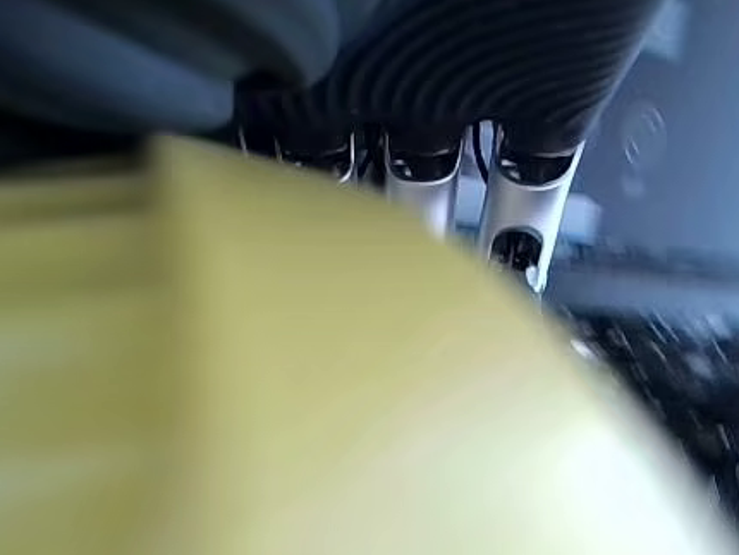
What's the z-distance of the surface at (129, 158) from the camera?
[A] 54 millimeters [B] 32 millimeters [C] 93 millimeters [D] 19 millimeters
[A] 54 millimeters
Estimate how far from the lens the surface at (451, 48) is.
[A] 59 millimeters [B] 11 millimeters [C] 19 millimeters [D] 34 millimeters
[A] 59 millimeters
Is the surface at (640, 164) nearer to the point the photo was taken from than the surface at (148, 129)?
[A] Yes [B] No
[B] No
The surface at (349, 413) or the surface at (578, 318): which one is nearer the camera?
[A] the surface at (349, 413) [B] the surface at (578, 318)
[A] the surface at (349, 413)
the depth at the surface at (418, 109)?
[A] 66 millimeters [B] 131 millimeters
[A] 66 millimeters
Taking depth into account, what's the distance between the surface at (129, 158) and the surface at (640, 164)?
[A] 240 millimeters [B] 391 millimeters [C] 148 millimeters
[C] 148 millimeters
